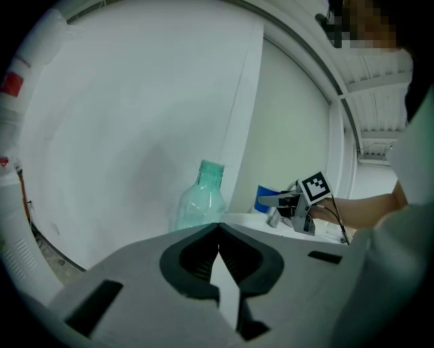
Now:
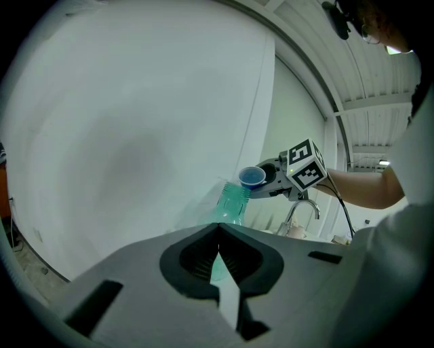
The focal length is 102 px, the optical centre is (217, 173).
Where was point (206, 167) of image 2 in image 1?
[193, 152]
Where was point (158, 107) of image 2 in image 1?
[150, 107]
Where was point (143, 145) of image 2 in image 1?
[140, 139]
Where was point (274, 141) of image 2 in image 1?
[269, 126]
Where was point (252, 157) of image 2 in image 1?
[237, 141]
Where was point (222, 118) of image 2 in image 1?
[205, 109]
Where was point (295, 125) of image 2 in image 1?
[292, 110]
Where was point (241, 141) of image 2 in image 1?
[225, 127]
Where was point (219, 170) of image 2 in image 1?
[205, 155]
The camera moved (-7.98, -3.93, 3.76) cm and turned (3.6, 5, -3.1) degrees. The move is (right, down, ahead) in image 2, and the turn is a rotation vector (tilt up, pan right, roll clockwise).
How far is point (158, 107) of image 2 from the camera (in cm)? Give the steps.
In image 1: (150, 107)
Lens distortion: too large to triangulate
Estimated depth: about 24.7 cm
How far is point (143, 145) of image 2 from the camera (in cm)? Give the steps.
In image 1: (140, 139)
Lens distortion: too large to triangulate
Estimated depth: about 24.3 cm
